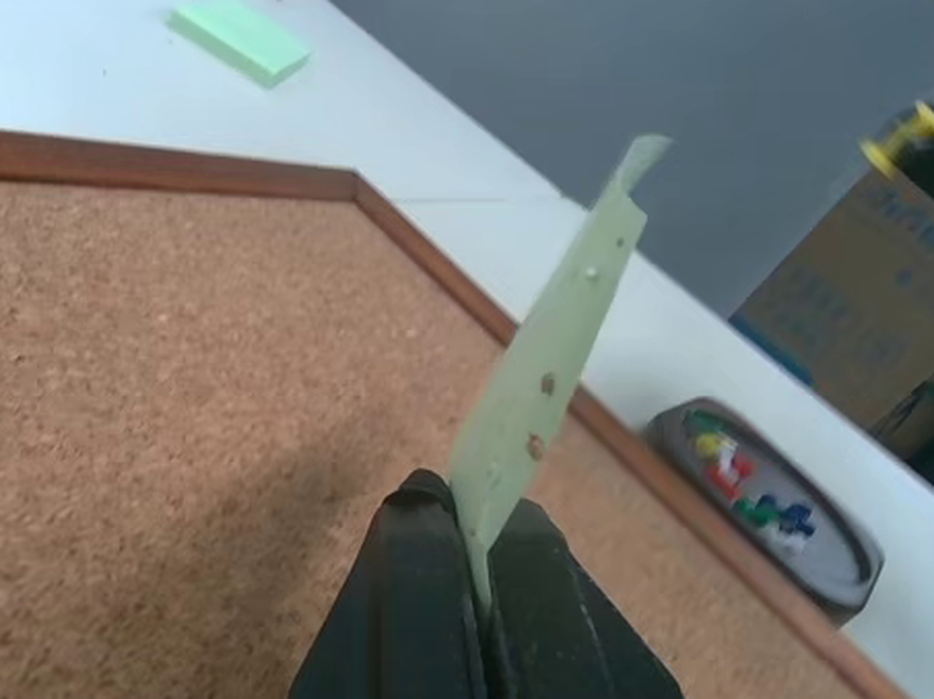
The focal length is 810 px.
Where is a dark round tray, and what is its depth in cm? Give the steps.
Location: (838, 576)
Edges: (672, 409), (869, 593)
Apparent size = √((869 − 672)² + (593 − 409)²) = 270 px
True size ≈ 8.9 cm
Depth = focal length × true size ÷ apparent size = 810 × 8.9 ÷ 270 = 26.7 cm
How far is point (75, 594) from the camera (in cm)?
11.3
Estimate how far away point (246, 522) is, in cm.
14.1
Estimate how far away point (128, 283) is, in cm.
17.5
